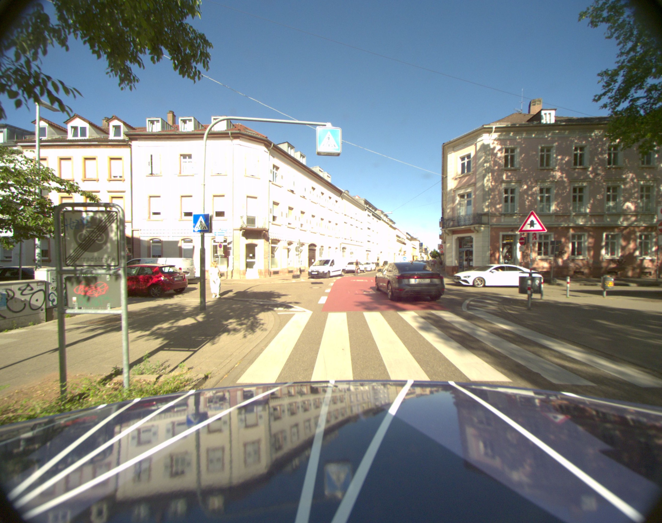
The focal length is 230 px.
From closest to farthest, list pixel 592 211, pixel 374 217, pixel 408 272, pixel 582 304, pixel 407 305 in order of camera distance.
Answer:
pixel 408 272, pixel 407 305, pixel 582 304, pixel 592 211, pixel 374 217

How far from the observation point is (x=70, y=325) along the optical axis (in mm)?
5859

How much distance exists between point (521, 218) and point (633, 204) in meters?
8.57

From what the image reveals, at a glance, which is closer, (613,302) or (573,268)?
(613,302)

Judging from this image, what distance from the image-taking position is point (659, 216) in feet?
31.8

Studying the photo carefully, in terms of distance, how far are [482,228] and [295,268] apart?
17.5 m

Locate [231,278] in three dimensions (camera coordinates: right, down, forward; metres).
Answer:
(-8.52, 1.22, 19.60)

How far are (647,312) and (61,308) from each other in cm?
1769

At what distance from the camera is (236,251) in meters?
19.5

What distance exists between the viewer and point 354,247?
41.4m

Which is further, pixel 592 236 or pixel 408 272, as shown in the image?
pixel 592 236

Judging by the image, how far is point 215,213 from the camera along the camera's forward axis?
65.1 ft

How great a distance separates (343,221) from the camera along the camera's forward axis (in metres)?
36.8

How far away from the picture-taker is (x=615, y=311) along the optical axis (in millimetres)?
8025

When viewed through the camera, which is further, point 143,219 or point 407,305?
point 143,219

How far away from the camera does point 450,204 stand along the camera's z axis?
2118 cm

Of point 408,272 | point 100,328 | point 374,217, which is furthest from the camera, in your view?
point 374,217

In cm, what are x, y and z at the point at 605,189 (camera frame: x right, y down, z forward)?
(2147, -587, 1829)

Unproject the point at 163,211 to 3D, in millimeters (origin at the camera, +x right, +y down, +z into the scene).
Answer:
(-14320, -4453, 19686)

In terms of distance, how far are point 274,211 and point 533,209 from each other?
21.9 metres

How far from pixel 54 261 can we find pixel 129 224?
2305cm

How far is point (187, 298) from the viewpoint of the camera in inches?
428

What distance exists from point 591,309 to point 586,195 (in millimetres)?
16399
